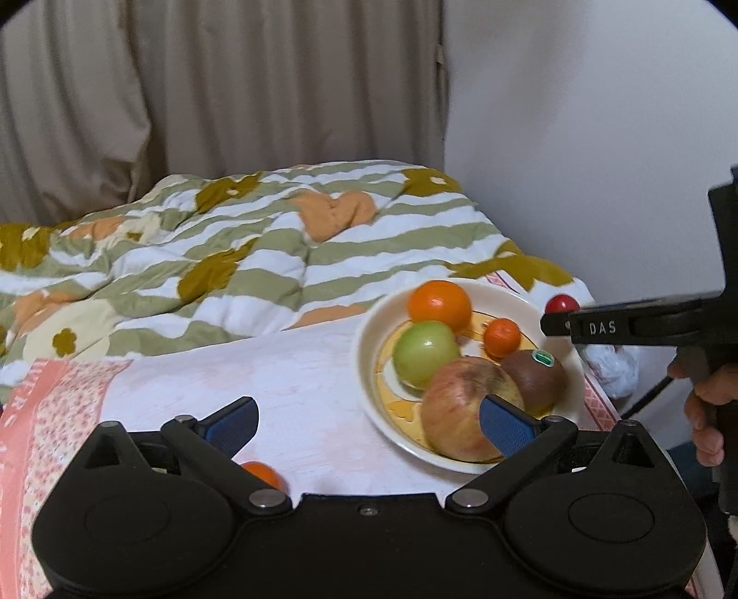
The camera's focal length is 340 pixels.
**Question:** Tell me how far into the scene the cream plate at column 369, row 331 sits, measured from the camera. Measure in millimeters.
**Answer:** 297 mm

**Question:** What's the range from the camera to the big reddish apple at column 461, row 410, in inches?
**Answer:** 7.7 in

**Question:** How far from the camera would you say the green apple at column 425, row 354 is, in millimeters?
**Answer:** 253 mm

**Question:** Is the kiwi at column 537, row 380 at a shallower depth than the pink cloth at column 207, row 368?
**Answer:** Yes

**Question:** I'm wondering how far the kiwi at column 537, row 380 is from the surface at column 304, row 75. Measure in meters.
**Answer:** 1.260 m

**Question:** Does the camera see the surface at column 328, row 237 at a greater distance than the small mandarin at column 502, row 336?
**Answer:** Yes

